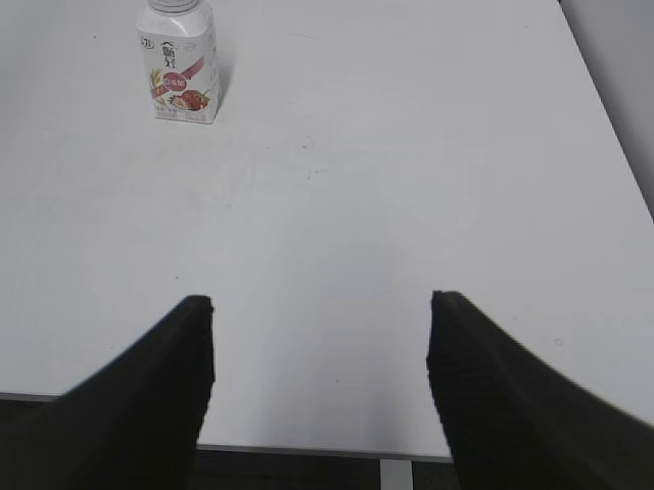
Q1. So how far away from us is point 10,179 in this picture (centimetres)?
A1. 41 cm

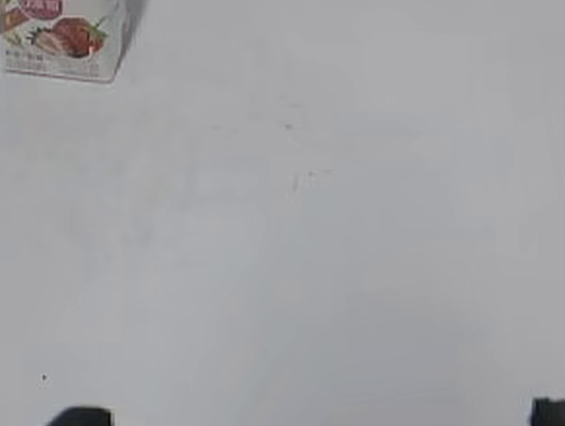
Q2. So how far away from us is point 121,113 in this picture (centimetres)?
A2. 47 cm

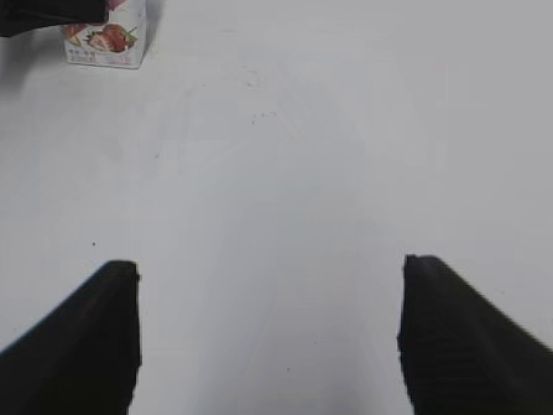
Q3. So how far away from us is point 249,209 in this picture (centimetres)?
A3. 40 cm

